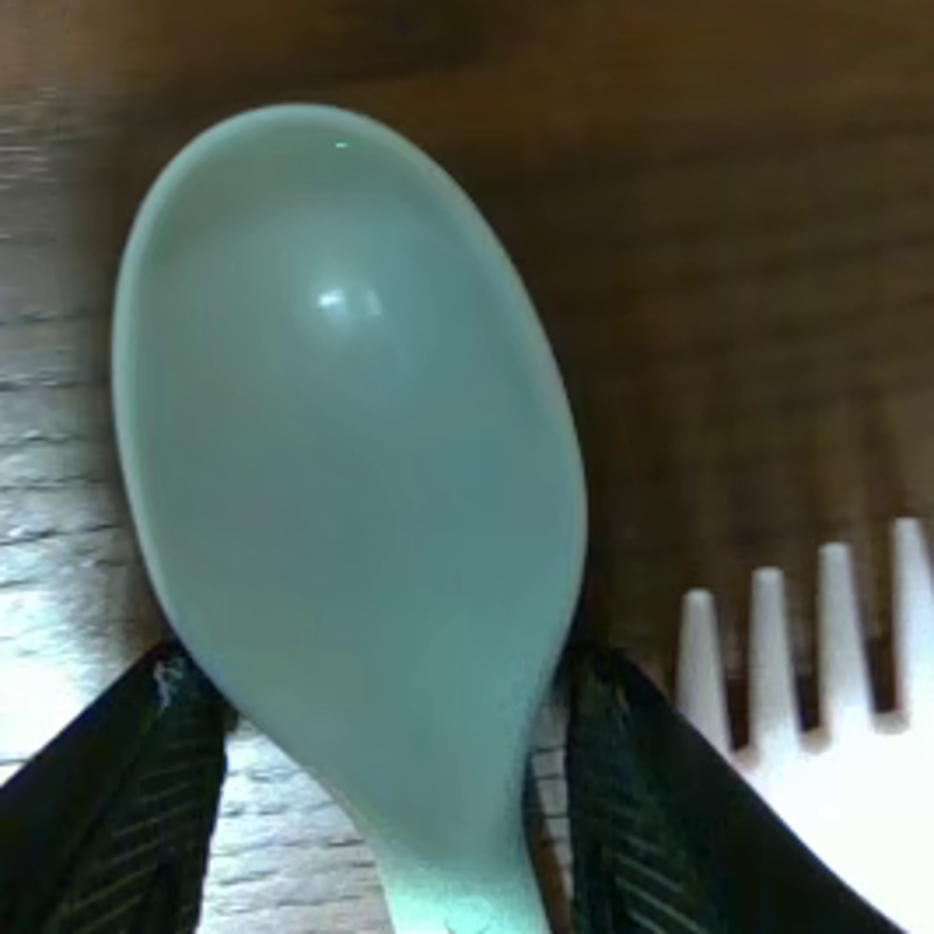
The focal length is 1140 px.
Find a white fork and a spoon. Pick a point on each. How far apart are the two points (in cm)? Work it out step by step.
White fork: at (869, 781), depth: about 9.9 cm
Spoon: at (348, 446), depth: about 8.1 cm
Difference in the image plane: about 5.5 cm
Depth difference = 9.9 - 8.1 = 1.8 cm
Straight-line distance = sqrt(difference in the image plane^2 + depth difference^2) = sqrt(5.5^2 + 1.8^2) = 5.8 cm
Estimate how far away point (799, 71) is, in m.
0.084
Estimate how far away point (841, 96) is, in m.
0.084
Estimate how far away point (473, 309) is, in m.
0.080
